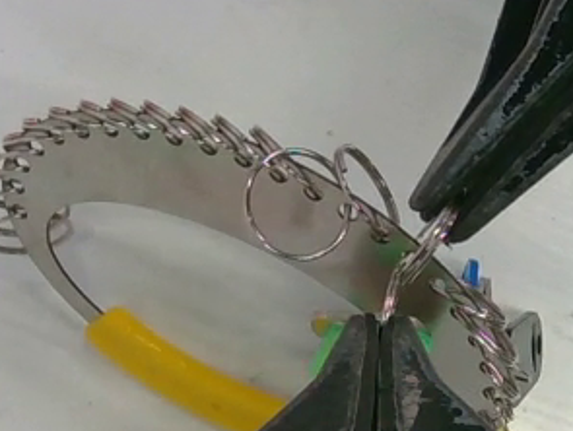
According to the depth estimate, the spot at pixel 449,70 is 27 cm from the camera.
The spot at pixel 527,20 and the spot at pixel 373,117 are 11 cm apart.
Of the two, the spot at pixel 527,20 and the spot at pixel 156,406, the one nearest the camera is the spot at pixel 527,20.
